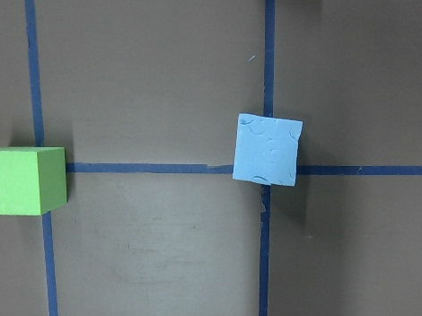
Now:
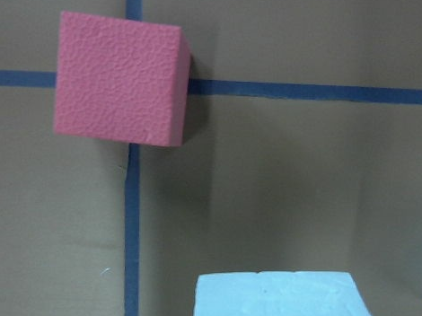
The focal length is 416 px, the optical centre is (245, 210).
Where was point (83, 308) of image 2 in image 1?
[235, 86]
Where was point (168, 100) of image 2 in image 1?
out of view
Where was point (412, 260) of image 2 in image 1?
out of view
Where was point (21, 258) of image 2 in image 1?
[196, 50]
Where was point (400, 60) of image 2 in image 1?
out of view
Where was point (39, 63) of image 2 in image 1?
out of view
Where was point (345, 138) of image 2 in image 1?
out of view
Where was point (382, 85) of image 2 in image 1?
out of view
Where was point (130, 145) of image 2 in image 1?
out of view
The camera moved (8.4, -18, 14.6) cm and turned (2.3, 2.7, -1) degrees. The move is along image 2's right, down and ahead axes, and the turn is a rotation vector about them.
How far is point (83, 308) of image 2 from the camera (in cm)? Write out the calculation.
Match in image 1: (235, 86)
Lens distortion: small
Without the rotation = (235, 86) rotated by (-2.3, -2.7, 1) degrees = (218, 103)
Disparity in y = 103 - 308 = -205 px
Pixels from centre = 103 - 210 = -107 px
Depth = (focal length * move down - pixels from centre * move ahead) / disparity = (416 * (-18) - (-107) * 14.6) / (-205) = (-7488 - (-1562.2)) / (-205) = -5925.8 / (-205) = 28.9 cm
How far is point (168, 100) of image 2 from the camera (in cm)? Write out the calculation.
Match in image 1: out of view, so can't triangulate
Depth ≈ 21.3 cm
